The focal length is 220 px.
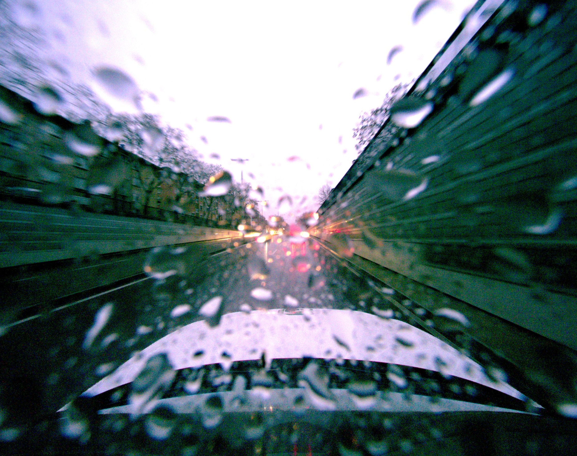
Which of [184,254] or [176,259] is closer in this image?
[176,259]

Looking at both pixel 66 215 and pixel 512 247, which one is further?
pixel 66 215

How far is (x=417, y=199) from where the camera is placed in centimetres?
501

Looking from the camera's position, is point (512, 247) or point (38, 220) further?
point (38, 220)

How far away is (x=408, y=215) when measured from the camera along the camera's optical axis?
214 inches

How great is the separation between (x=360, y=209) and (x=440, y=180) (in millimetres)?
5148

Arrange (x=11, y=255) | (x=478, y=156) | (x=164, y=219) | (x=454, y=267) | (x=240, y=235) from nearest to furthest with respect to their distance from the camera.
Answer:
(x=478, y=156)
(x=454, y=267)
(x=11, y=255)
(x=164, y=219)
(x=240, y=235)

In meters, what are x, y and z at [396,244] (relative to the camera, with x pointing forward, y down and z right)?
(6.07, 0.48, 2.91)

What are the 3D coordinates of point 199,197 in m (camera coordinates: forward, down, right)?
(62.63, -8.47, -26.99)

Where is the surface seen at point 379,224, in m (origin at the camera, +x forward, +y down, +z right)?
(7.35, -0.08, 2.96)

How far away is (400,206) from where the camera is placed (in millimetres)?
5749

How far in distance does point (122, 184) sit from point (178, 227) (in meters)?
19.1

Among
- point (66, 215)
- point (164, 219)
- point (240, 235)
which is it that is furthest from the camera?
point (240, 235)

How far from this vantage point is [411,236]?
5.30 meters

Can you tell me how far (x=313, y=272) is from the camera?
760 centimetres

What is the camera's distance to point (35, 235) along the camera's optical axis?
38.0ft

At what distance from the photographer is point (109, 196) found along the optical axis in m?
32.5

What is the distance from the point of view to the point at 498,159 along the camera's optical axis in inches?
117

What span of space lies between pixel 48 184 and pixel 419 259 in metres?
36.7

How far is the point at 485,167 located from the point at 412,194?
200 centimetres

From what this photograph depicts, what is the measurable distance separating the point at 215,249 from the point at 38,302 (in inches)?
394

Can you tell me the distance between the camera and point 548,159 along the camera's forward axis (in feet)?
7.89

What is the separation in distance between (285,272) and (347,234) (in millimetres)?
5630
